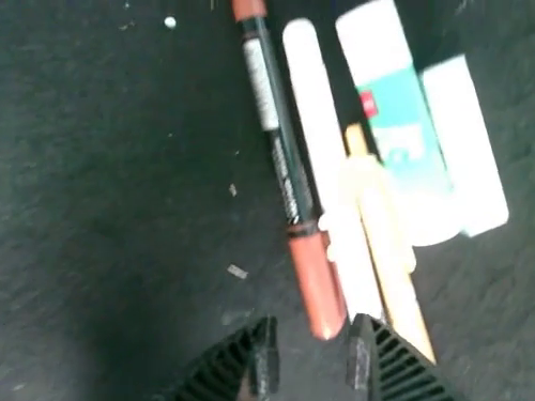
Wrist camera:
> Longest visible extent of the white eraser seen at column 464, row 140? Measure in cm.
6.4cm
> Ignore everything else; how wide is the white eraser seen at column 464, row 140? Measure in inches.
0.7in
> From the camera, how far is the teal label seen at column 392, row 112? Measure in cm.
16.9cm
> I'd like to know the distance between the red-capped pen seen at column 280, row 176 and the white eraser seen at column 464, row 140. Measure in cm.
6.9cm
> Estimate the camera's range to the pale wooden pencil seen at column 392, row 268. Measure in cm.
18.3cm
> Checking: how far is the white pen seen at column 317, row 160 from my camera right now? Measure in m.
0.173m
